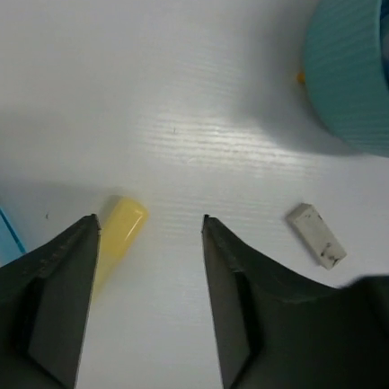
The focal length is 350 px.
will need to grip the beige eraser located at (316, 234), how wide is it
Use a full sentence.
The estimated width of the beige eraser located at (316, 234) is 0.9in.

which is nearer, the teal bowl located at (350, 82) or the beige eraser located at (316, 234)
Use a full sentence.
Of the teal bowl located at (350, 82) and the beige eraser located at (316, 234), the camera is closer to the teal bowl.

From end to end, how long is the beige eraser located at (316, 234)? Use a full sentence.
The overall length of the beige eraser located at (316, 234) works out to 2.3in.

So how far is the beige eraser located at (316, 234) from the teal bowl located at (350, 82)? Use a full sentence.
A string stretched from the beige eraser located at (316, 234) to the teal bowl located at (350, 82) would measure 4.9in.

